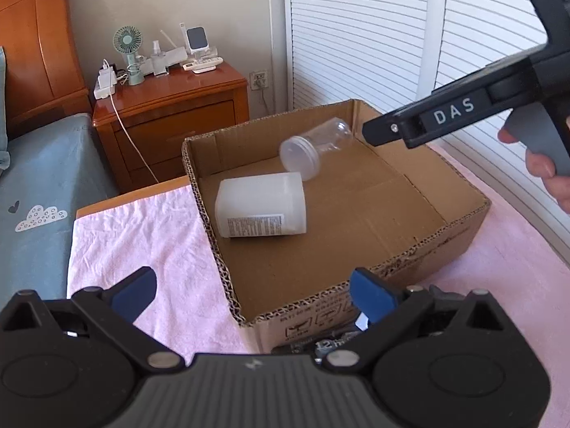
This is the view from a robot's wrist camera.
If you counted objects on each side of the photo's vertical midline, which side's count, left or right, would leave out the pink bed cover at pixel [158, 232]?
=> Right.
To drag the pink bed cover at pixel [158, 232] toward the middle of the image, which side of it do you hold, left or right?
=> Right.
